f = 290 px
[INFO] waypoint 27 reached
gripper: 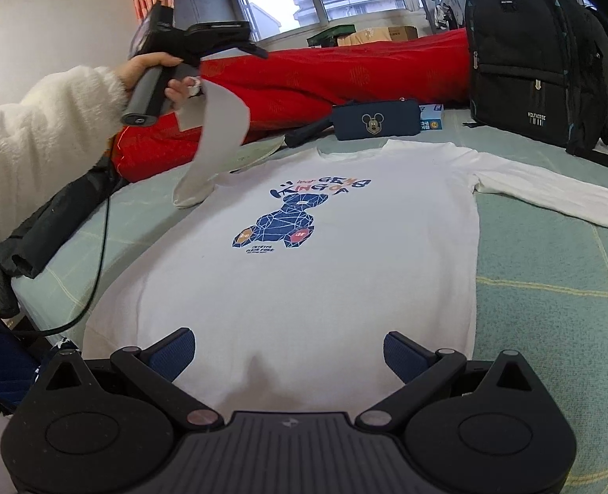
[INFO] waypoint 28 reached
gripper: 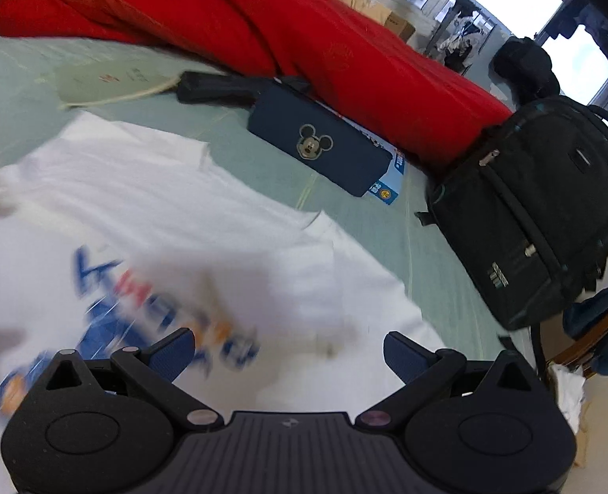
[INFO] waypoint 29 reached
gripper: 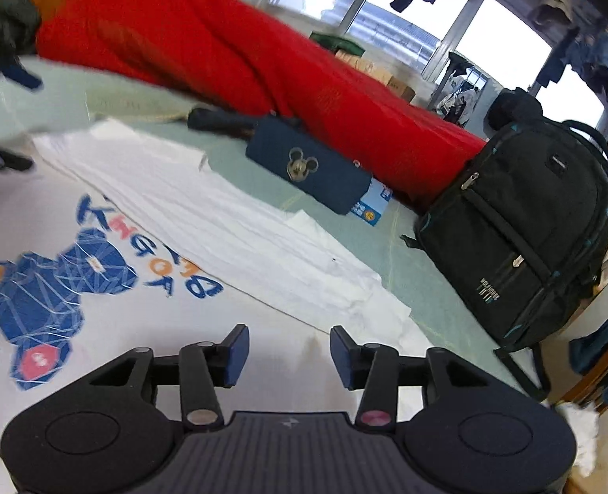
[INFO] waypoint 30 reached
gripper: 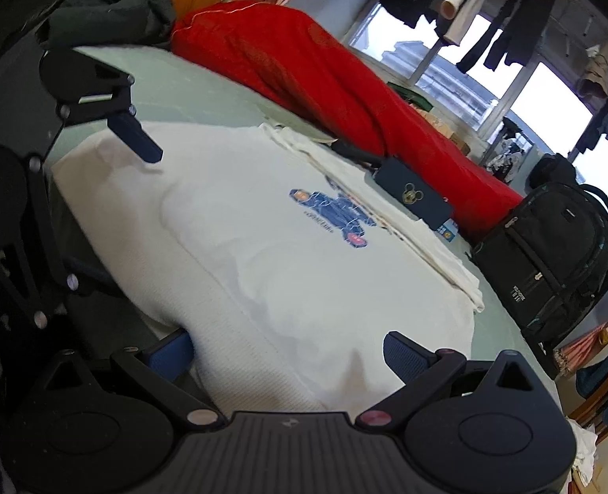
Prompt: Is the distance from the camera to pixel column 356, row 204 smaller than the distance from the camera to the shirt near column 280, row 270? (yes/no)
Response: no

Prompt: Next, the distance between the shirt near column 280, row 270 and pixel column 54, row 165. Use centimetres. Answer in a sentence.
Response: The distance of the shirt near column 280, row 270 from pixel column 54, row 165 is about 21.2 cm.

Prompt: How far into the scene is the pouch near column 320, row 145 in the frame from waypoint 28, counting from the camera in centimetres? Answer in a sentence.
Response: The camera's distance to the pouch near column 320, row 145 in the frame from waypoint 28 comes out to 37.6 cm.

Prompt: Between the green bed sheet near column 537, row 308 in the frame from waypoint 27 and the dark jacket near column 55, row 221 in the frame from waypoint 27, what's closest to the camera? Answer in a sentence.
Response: For the green bed sheet near column 537, row 308 in the frame from waypoint 27 versus the dark jacket near column 55, row 221 in the frame from waypoint 27, closer to the camera is the green bed sheet.

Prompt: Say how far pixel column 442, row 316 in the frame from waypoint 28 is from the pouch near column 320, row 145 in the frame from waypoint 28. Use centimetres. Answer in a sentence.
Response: The actual distance between pixel column 442, row 316 in the frame from waypoint 28 and the pouch near column 320, row 145 in the frame from waypoint 28 is close to 27.2 cm.

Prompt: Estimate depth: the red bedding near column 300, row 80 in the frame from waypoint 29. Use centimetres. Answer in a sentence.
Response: From where the picture was taken, the red bedding near column 300, row 80 in the frame from waypoint 29 is about 52.5 cm away.

